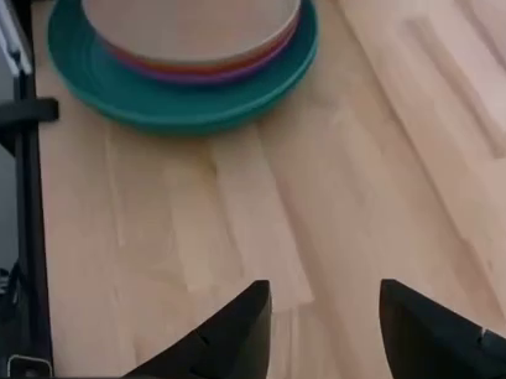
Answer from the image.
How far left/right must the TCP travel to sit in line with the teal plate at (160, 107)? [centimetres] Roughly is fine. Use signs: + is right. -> -14
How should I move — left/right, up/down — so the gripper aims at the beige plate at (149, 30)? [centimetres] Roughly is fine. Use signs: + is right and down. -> [-16, -10]
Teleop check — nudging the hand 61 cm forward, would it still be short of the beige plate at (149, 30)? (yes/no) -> no
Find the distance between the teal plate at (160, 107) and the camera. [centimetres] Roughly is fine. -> 38
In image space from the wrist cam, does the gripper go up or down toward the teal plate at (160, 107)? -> up
